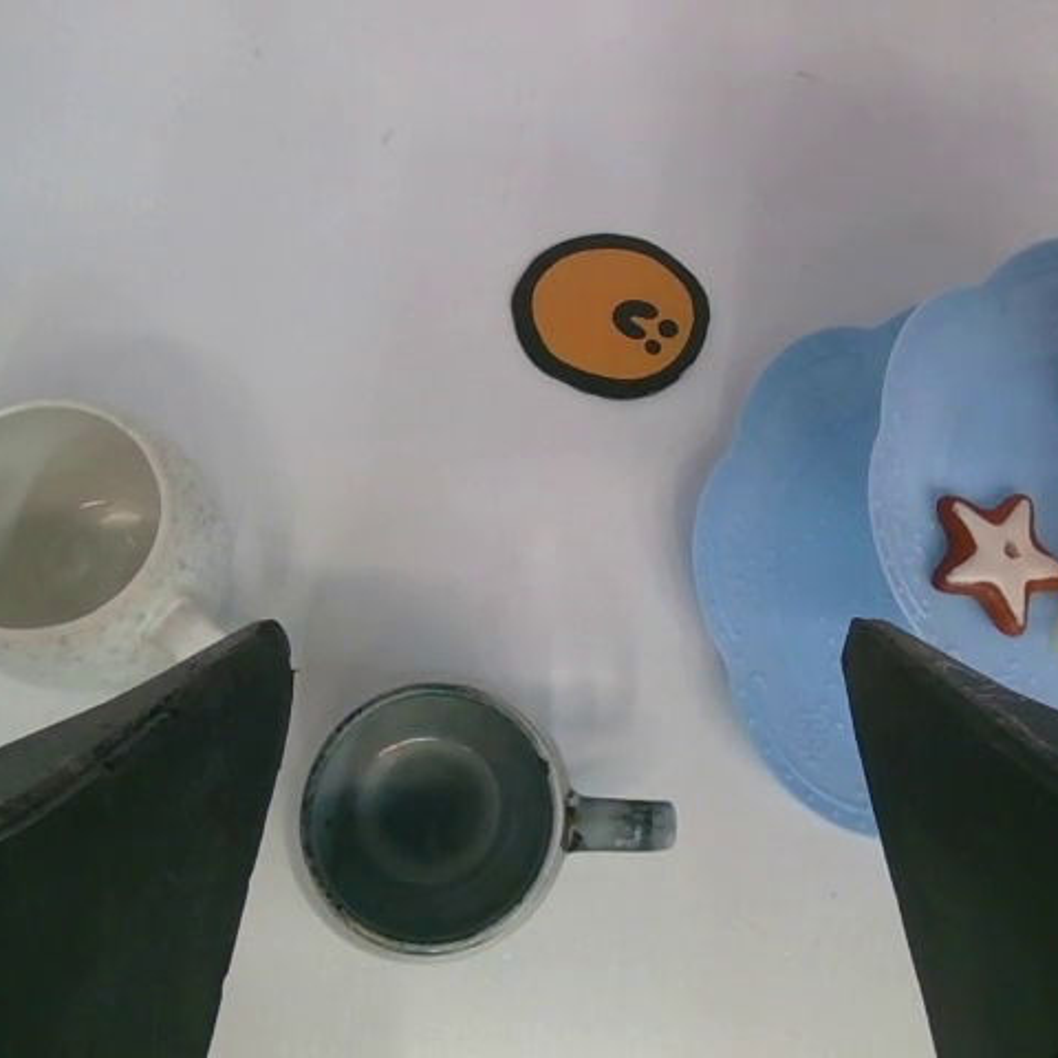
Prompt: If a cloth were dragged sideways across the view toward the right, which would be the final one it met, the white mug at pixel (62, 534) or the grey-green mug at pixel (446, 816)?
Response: the grey-green mug

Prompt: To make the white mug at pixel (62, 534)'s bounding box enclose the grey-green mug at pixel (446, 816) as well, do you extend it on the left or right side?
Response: right

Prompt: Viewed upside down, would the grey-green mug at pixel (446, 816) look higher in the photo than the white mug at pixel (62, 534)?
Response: yes

